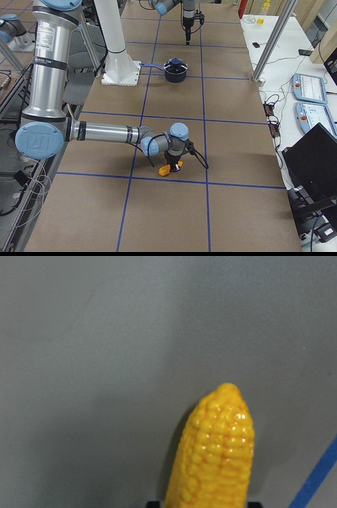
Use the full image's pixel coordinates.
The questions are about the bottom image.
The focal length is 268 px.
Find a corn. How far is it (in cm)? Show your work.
Pixel: (217, 450)
Edges: (179, 442), (253, 455)
Size in the image = √((253 - 179)² + (455 - 442)²) = 75 px
Actual size ≈ 3.7 cm
Distance from the camera = focal length × actual size / size in the image = 268 × 3.7 / 75 = 13.2 cm
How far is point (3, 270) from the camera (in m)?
0.141
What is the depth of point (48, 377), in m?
0.151
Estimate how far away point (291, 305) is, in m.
0.149
